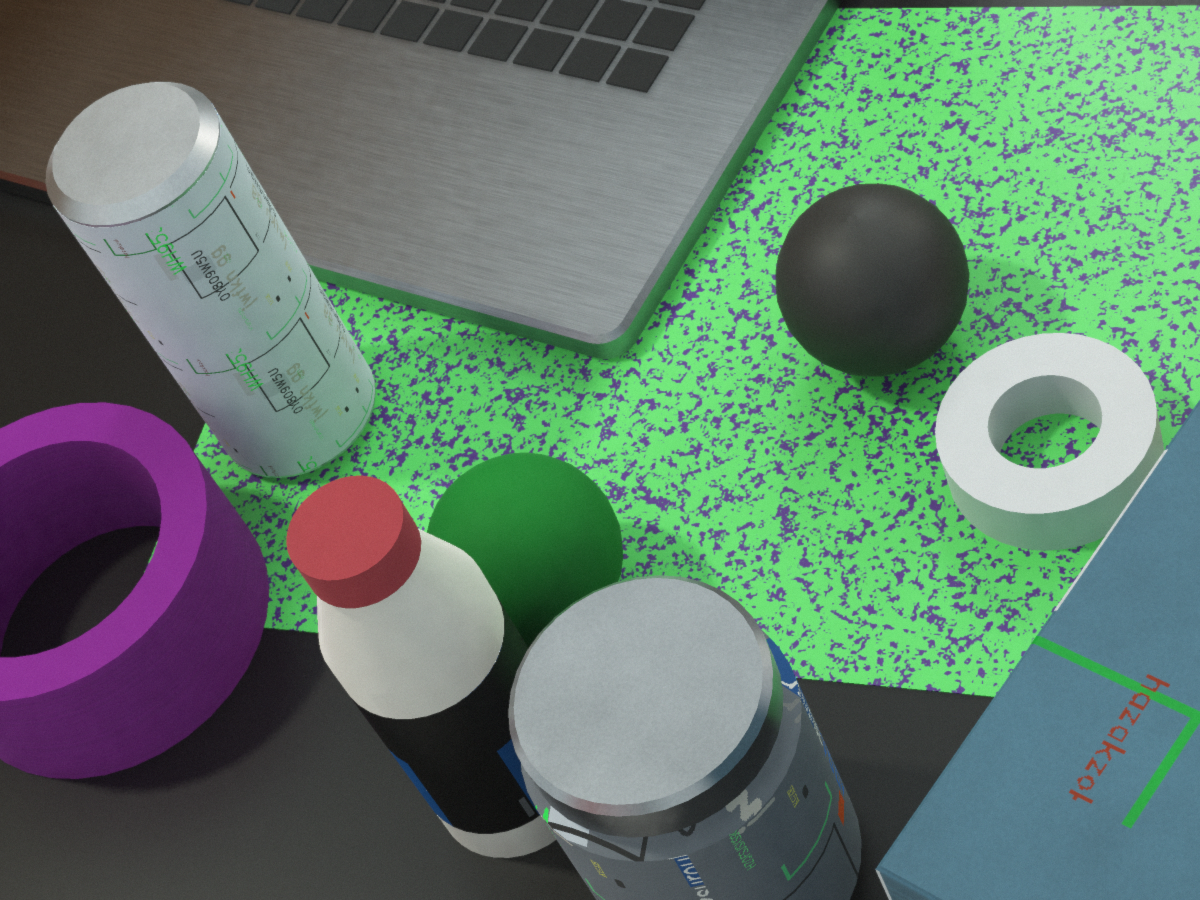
Give me the depth of the bottle at (x=421, y=657).
=> 0.624 m
the depth at the ball at (x=872, y=279)?
=> 0.716 m
How far is the jar at (x=679, y=751) from me, looking through this camera?
=> 0.590 m
Which is farther away in this picture, pixel (x=215, y=591) or pixel (x=325, y=634)?
=> pixel (x=215, y=591)
For this image, determine the depth of pixel (x=638, y=13).
=> 0.859 m
Which is the closer of the two, pixel (x=881, y=582) or pixel (x=392, y=309)?
=> pixel (x=881, y=582)
What distance is pixel (x=190, y=271) from the camera at?
=> 0.718 m
So how far away from us is pixel (x=177, y=562) in this picture?
=> 0.732 m
